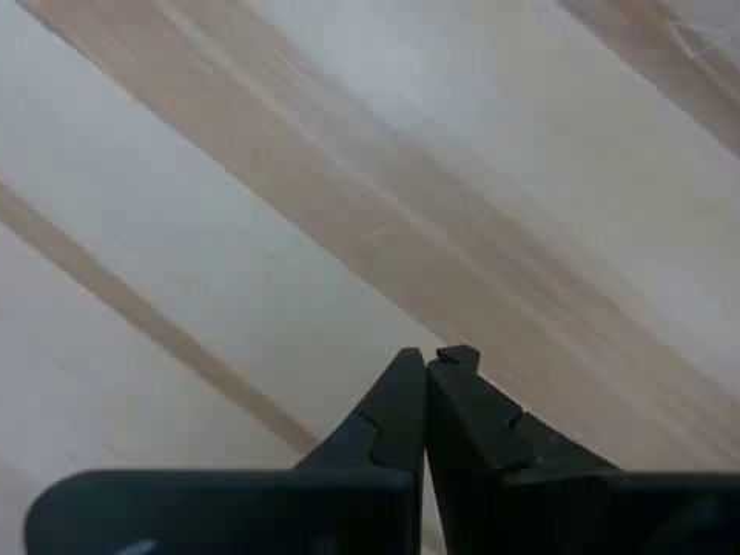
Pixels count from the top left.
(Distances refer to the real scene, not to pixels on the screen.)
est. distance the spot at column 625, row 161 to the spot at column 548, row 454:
10cm
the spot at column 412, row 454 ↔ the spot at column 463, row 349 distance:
6cm
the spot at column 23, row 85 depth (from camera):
12cm
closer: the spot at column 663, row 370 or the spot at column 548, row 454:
the spot at column 548, row 454
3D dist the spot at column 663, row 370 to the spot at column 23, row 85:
18cm
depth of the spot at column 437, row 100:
13cm
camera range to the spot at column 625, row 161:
13cm
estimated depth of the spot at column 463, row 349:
12cm
